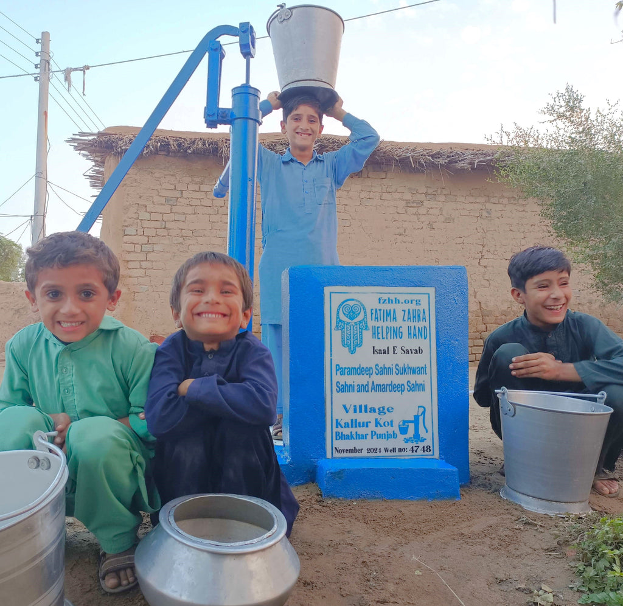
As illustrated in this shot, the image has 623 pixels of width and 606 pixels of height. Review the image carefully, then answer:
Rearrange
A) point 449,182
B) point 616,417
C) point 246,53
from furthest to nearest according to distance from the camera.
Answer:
1. point 449,182
2. point 246,53
3. point 616,417

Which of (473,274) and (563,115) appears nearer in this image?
(563,115)

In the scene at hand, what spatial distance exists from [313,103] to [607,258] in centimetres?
463

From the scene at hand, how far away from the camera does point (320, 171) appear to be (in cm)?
330

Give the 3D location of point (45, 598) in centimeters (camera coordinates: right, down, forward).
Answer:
(-54, 60, 104)

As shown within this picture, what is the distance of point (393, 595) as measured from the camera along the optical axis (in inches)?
57.4

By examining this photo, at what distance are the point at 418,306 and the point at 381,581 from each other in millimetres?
1265

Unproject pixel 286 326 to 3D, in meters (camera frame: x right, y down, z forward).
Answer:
(-0.12, 0.11, 2.41)

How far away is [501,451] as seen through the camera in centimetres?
300

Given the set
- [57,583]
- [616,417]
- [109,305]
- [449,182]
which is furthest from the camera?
[449,182]

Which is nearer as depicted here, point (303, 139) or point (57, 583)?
point (57, 583)

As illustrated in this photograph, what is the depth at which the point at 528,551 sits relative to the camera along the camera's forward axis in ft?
5.71

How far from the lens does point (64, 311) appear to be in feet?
5.13

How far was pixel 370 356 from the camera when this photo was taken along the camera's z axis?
2412 millimetres

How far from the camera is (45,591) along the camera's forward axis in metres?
1.04

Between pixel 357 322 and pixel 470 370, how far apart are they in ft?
18.3

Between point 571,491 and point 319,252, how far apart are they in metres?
1.83

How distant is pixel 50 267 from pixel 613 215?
6255 millimetres

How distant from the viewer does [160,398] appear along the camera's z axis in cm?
150

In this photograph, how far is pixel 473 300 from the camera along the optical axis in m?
7.98

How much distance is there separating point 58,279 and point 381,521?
1465 millimetres

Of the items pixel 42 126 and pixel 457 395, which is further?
pixel 42 126

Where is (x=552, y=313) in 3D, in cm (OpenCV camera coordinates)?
(113, 5, 240)
